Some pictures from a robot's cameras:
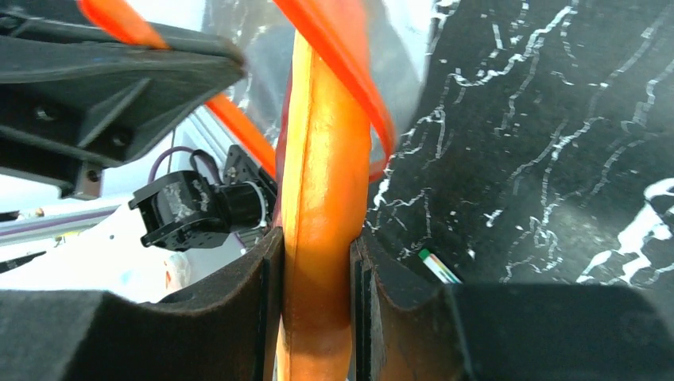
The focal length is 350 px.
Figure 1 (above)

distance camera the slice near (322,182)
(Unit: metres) 0.117
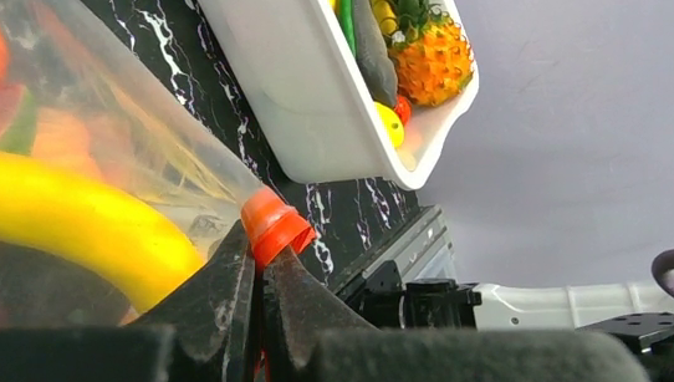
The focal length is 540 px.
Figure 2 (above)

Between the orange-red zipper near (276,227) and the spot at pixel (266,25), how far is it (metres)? 0.386
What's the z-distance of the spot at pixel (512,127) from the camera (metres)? 0.800
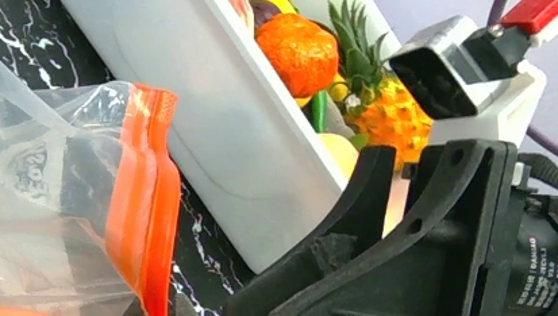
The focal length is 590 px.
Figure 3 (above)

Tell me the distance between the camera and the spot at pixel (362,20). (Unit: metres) 0.680
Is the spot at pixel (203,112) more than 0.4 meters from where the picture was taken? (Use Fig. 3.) Yes
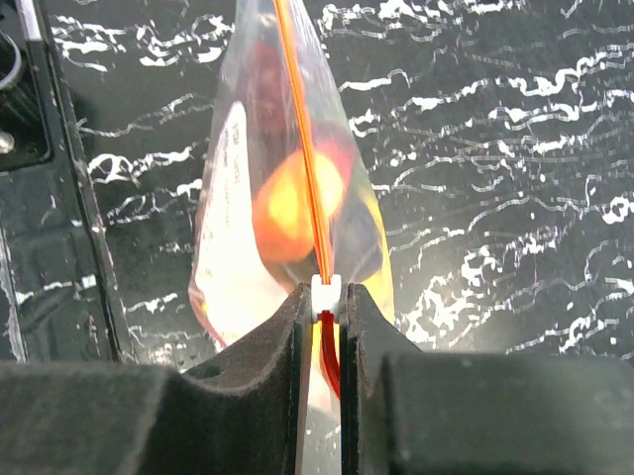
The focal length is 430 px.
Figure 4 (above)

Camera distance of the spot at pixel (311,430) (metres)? 0.369
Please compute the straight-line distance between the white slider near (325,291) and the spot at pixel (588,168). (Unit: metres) 0.469
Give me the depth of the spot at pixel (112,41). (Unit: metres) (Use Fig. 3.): 0.498
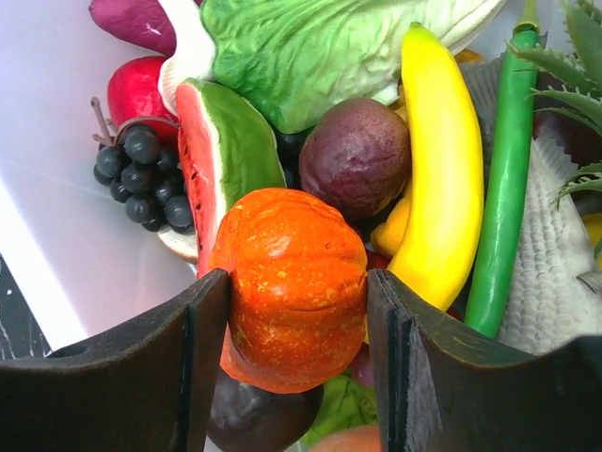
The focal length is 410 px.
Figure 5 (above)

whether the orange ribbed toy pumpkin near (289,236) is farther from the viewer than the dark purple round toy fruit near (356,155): No
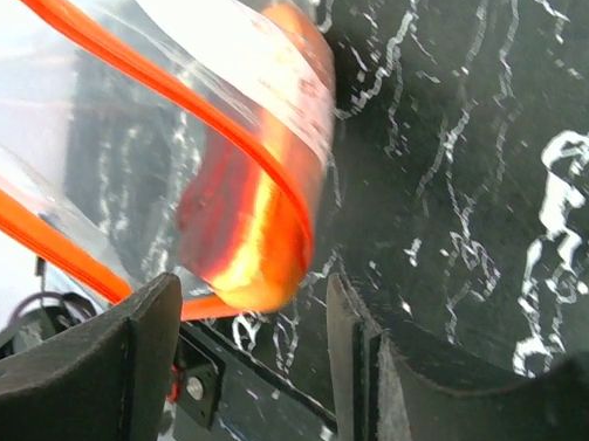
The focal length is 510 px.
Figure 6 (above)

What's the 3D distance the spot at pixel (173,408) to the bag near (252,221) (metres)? 0.373
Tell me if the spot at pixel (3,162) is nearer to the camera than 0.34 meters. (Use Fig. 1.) Yes
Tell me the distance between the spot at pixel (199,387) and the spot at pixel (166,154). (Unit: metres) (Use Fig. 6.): 0.218
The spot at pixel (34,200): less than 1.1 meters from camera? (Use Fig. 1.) Yes
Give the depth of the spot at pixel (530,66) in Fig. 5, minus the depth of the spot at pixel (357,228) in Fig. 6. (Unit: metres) -0.163
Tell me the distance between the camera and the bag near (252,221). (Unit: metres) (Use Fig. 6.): 0.185
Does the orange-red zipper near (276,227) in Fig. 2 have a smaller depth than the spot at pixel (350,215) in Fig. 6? Yes
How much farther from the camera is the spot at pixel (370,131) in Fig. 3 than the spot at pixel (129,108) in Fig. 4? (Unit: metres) 0.215
